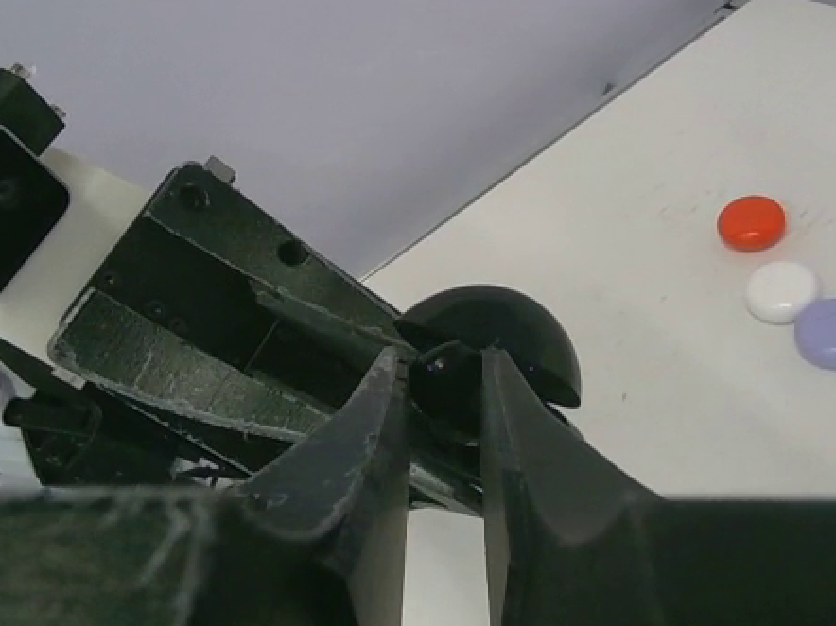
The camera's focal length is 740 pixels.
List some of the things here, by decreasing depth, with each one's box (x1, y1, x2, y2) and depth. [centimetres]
- red round disc: [717, 195, 787, 252]; 55.4 cm
- white round disc: [745, 261, 821, 323]; 50.7 cm

